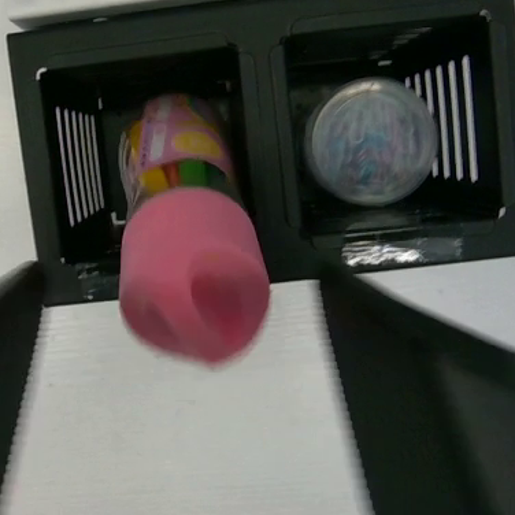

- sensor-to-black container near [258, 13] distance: 19.8 cm
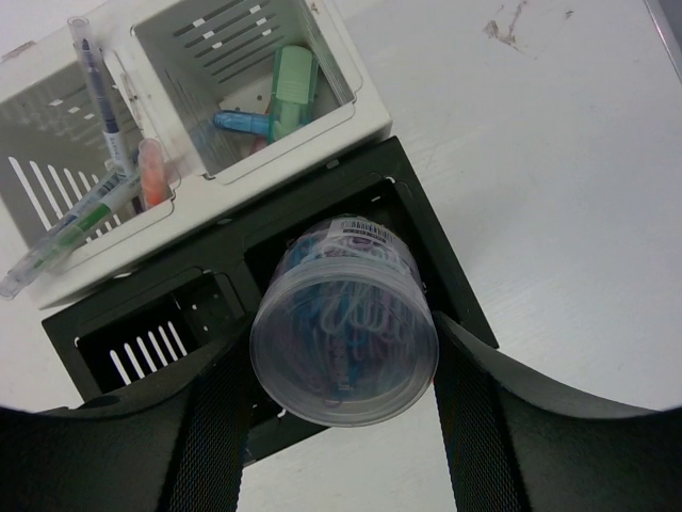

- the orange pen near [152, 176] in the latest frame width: 1.0 cm
